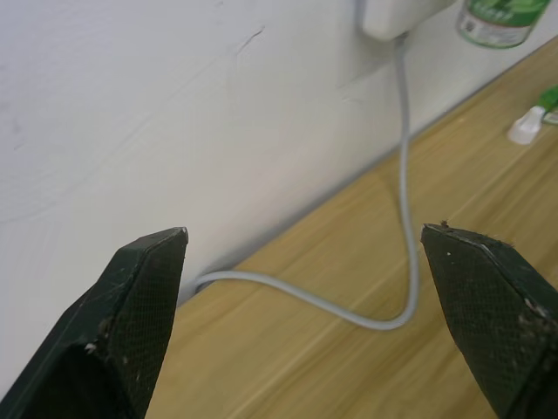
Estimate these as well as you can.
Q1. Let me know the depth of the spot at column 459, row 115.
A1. Maybe 45.6 centimeters.

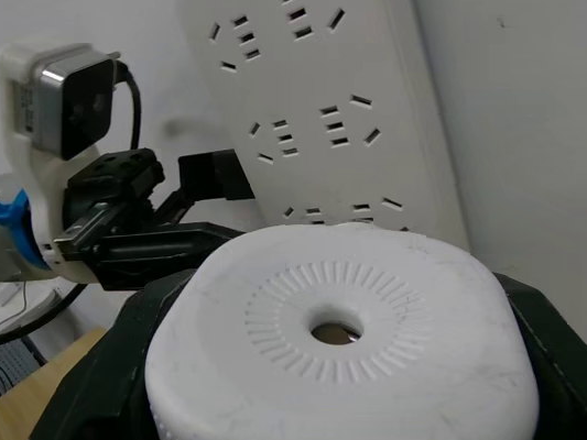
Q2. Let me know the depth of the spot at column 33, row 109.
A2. Maybe 16.6 centimeters.

